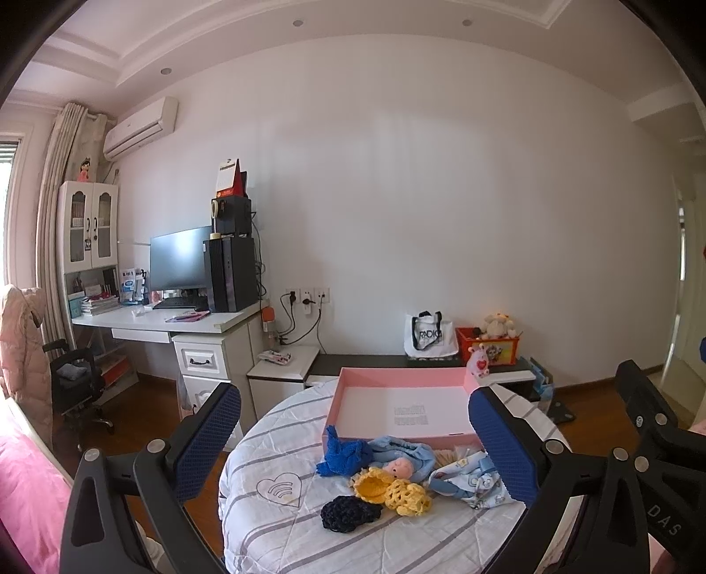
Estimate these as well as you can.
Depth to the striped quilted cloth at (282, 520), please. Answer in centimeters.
26
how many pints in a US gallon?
8 pints
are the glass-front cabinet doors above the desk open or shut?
shut
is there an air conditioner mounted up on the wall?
yes, upper left
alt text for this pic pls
Two gripper arms face a round table holding a pink box and a pile of small knit and fabric items, with a computer desk behind.
